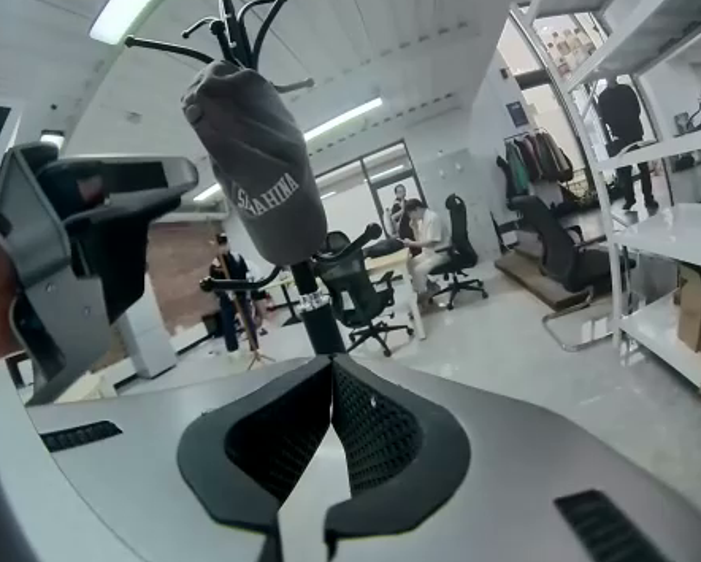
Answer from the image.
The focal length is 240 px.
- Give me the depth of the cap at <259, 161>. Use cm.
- The cap at <259, 161> sits about 20.6 cm away.
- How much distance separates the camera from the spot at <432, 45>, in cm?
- 178.3 cm or so.
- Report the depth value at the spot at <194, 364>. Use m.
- Roughly 3.042 m from the viewpoint.
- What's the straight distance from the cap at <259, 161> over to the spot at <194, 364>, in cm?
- Roughly 381.7 cm in a straight line.
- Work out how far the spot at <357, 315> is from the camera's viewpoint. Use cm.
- Looks like 195.4 cm.
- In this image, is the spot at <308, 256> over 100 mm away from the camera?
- Yes.
